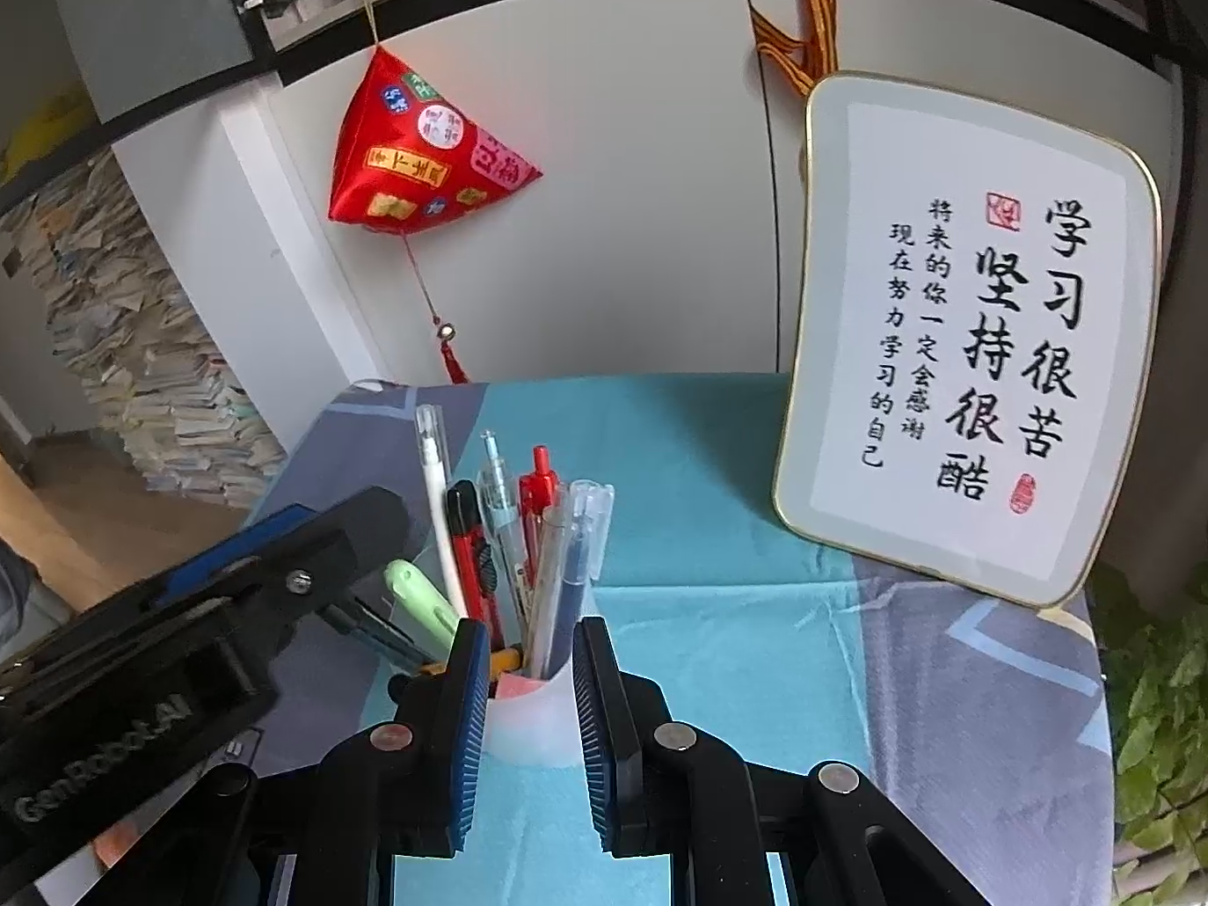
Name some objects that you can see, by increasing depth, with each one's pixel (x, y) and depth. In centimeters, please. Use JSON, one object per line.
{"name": "pen", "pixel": [587, 515], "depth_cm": 15.2}
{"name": "pen", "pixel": [547, 588], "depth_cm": 16.9}
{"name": "pen", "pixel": [538, 489], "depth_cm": 17.8}
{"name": "white pen holder", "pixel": [539, 726], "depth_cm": 18.0}
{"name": "pen", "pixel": [498, 501], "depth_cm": 18.4}
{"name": "pen", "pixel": [475, 560], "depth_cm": 19.2}
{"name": "red triangular hanging ornament", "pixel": [407, 162], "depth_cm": 38.0}
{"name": "stack of papers", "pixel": [119, 317], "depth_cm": 86.2}

